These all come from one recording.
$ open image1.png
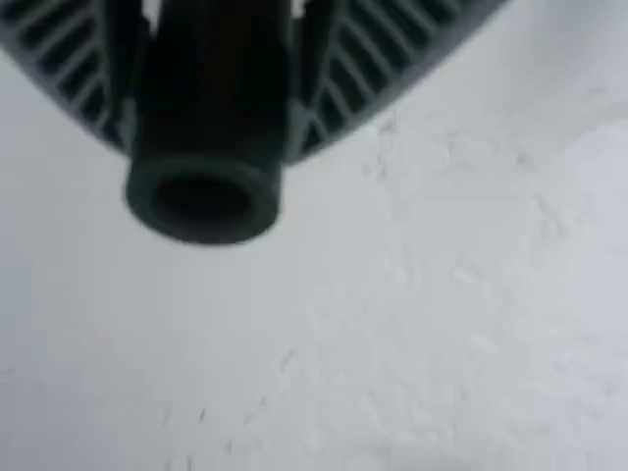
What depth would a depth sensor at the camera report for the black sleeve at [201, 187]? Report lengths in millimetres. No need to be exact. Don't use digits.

seventy-six millimetres

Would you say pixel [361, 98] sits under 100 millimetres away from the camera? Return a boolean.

true

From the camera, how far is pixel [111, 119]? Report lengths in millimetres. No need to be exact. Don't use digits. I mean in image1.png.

seventy-four millimetres

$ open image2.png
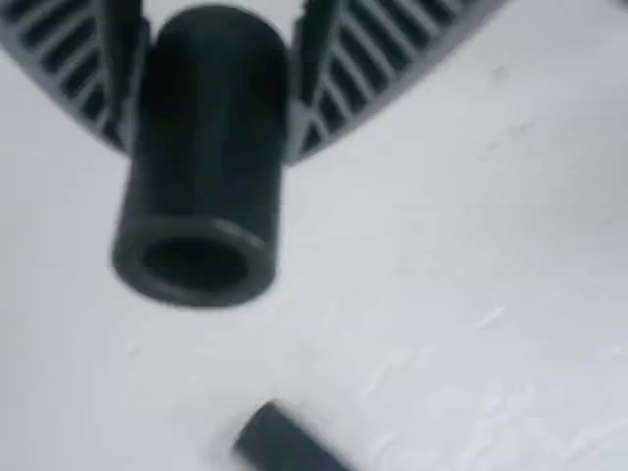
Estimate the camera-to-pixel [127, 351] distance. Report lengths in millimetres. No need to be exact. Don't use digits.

two hundred seventy-two millimetres

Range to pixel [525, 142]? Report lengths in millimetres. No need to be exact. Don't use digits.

two hundred eighty-five millimetres

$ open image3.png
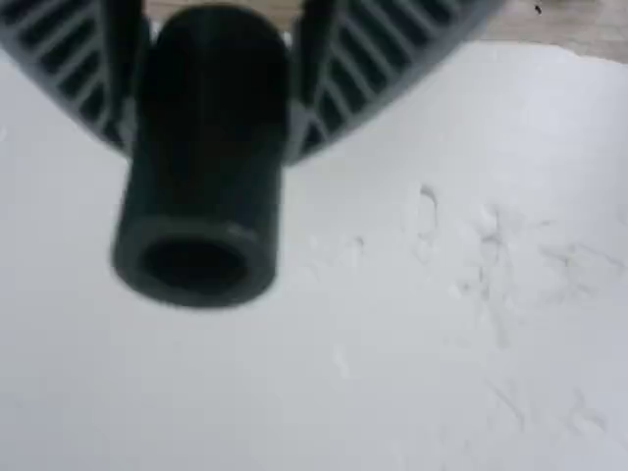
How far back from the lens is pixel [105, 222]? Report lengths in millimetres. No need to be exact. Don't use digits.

two hundred twenty-six millimetres

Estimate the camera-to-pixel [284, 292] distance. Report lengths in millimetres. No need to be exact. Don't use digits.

two hundred thirty-three millimetres

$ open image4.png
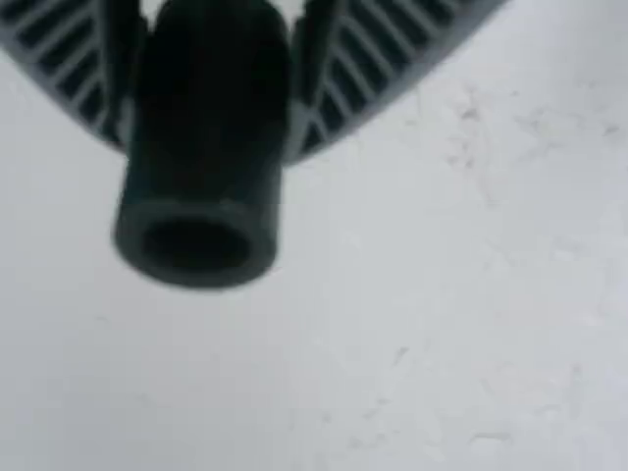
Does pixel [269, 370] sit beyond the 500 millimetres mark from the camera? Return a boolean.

false

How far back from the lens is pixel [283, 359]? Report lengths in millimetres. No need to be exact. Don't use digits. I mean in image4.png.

two hundred fifty-four millimetres

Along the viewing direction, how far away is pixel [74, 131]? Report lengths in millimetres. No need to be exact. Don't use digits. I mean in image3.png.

two hundred twenty millimetres

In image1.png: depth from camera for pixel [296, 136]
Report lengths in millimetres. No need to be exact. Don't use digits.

seventy-six millimetres

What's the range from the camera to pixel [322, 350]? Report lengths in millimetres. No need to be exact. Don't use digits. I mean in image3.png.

two hundred thirty-eight millimetres

